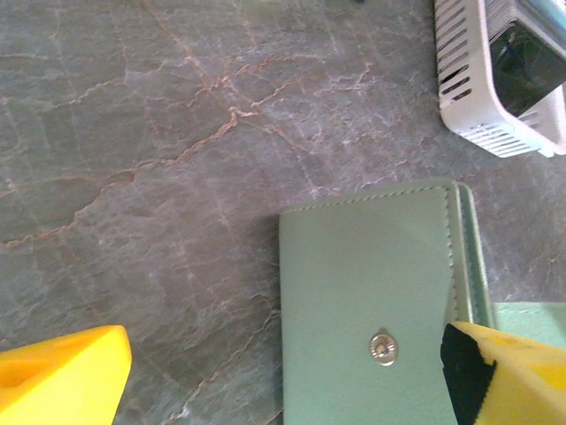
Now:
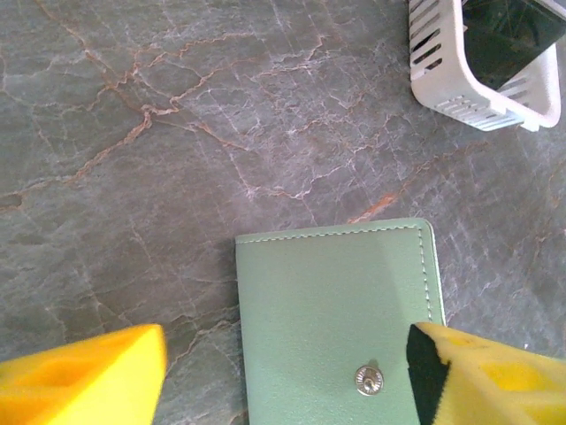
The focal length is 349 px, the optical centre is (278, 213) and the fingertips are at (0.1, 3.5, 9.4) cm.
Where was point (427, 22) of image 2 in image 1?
[455, 59]
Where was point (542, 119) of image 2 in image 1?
[556, 147]
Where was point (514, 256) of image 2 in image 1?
[529, 272]
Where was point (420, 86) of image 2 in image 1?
[448, 113]
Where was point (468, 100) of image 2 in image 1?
[493, 126]
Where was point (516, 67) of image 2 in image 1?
[528, 103]
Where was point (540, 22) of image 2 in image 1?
[550, 65]
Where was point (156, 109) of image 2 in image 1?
[241, 111]
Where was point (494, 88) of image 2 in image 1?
[516, 118]
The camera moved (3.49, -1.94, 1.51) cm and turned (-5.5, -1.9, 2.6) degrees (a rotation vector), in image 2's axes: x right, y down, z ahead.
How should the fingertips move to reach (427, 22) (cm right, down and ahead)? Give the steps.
Same point in image 1: (455, 59)
Lens distortion: small
Corrected for the turn = (455, 59) rotated by (5.5, 1.9, -2.6) degrees = (471, 5)
Parallax in x = 471 − 427 = 44 px
Pixels from centre = 471 − 278 = 193 px
Depth = (focal length × move right − pixels from centre × move ahead) / parallax = (349 × 3.49 − 193 × 1.51) / 44 = (1218.01 − 291.43) / 44 = 926.58 / 44 = 21.1 cm
Right of the camera ≈ 9.1 cm
Down from the camera ≈ -11.7 cm
From the fingertips = (right, down, depth) − fingertips = (9.1, -11.7, 21.1) − (0.1, 3.5, 9.4) = (9.0, -15.2, 11.7) cm
Would the fingertips close on that exact spot? no
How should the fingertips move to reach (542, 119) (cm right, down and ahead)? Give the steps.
Same point in image 1: (556, 147)
Lens distortion: small
Corrected for the turn = (556, 147) rotated by (5.5, 1.9, -2.6) degrees = (579, 96)
Parallax in x = 579 − 542 = 37 px
Pixels from centre = 579 − 278 = 301 px
Depth = (focal length × move right − pixels from centre × move ahead) / parallax = (349 × 3.49 − 301 × 1.51) / 37 = (1218.01 − 454.51) / 37 = 763.5 / 37 = 20.6 cm
Right of the camera ≈ 15.8 cm
Down from the camera ≈ -5.7 cm
From the fingertips = (right, down, depth) − fingertips = (15.8, -5.7, 20.6) − (0.1, 3.5, 9.4) = (15.7, -9.2, 11.2) cm
Would the fingertips close on that exact spot? no
